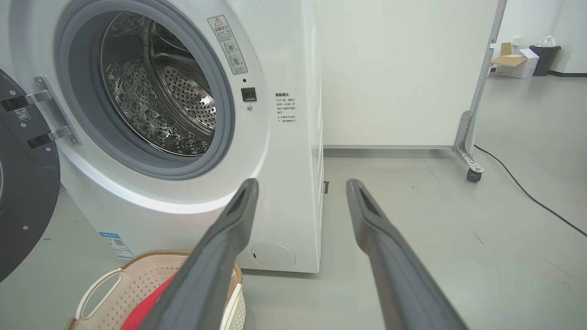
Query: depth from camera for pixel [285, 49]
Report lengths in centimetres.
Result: about 27.3cm
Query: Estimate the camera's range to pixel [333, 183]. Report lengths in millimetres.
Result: about 860mm
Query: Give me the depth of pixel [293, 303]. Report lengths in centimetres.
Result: about 49.8cm
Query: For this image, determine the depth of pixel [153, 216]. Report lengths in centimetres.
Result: about 47.0cm
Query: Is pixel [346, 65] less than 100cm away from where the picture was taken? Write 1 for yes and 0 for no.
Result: 1
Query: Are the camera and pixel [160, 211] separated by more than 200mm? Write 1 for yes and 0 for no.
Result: 1
